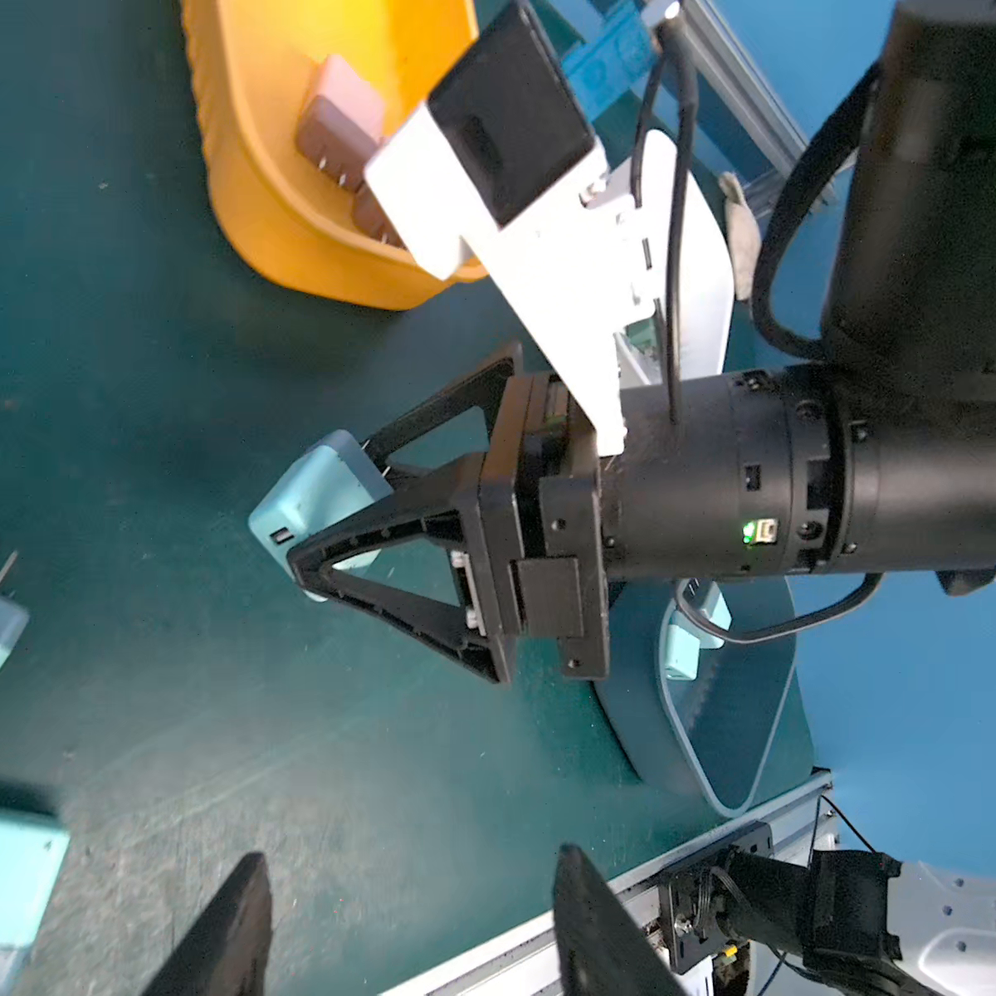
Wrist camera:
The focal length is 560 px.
Input: The yellow bin seen at [260, 46]: does the gripper go up or down in its camera picture to point straight at it?
Output: up
Input: Horizontal alignment with the yellow bin seen at [260, 46] requires moving which way, left or right?
Output: left
Input: How much does the wrist need to advance for the fingertips to be even with the yellow bin seen at [260, 46] (centimeters)?
Output: 30.7
